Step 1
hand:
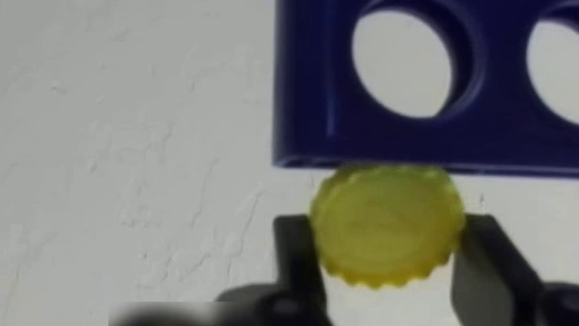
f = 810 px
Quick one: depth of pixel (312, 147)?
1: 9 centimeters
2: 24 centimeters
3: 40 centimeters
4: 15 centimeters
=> 4: 15 centimeters
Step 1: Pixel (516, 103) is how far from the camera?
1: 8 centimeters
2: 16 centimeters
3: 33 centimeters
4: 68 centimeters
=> 2: 16 centimeters
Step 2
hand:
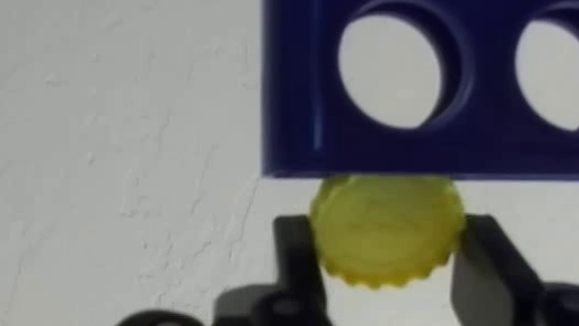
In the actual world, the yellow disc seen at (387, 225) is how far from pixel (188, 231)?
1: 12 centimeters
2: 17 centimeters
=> 2: 17 centimeters
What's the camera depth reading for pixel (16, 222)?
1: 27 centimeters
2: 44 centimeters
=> 1: 27 centimeters
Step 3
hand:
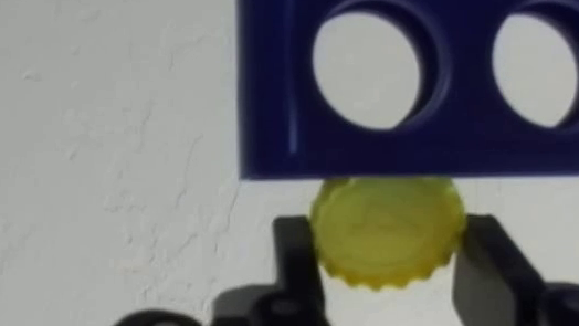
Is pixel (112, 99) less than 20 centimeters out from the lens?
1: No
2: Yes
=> 1: No
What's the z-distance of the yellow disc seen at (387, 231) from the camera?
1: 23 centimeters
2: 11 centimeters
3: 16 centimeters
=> 3: 16 centimeters
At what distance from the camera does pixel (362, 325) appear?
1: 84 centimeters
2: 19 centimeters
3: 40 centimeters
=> 3: 40 centimeters
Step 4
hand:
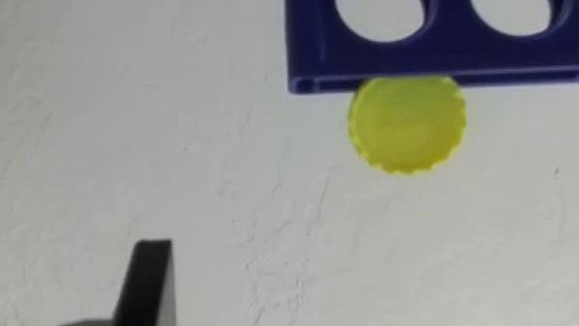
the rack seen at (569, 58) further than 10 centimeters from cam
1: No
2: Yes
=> 2: Yes
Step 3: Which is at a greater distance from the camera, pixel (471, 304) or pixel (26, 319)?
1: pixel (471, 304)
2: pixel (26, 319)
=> 2: pixel (26, 319)
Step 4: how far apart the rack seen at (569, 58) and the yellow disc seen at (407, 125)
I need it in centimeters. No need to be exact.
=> 4 centimeters.
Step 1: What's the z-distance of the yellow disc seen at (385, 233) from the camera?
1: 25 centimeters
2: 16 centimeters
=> 2: 16 centimeters
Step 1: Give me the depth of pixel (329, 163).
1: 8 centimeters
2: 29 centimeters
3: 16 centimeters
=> 3: 16 centimeters
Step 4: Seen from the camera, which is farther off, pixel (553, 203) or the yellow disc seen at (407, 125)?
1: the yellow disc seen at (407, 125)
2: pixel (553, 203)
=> 2: pixel (553, 203)
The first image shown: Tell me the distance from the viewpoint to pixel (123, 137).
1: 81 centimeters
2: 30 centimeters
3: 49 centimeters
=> 2: 30 centimeters
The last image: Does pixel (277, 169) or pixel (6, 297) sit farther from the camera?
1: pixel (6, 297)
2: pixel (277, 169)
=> 2: pixel (277, 169)
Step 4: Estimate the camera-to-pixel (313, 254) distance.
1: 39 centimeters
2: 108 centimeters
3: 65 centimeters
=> 1: 39 centimeters
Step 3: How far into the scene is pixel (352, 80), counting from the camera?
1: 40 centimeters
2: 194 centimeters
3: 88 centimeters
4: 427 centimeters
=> 1: 40 centimeters
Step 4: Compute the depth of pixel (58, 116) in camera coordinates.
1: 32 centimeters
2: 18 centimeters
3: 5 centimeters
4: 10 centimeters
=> 1: 32 centimeters
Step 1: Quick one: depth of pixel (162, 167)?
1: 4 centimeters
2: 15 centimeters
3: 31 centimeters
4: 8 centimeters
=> 3: 31 centimeters
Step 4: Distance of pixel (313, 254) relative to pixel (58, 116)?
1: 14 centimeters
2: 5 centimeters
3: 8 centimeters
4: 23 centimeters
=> 1: 14 centimeters
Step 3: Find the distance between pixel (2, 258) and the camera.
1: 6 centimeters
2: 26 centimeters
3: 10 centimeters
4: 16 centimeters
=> 2: 26 centimeters
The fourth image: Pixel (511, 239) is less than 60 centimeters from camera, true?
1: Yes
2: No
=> 1: Yes
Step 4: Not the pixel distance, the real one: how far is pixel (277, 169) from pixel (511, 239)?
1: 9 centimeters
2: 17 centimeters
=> 2: 17 centimeters
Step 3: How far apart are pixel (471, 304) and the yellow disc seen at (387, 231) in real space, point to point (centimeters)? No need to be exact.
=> 2 centimeters.
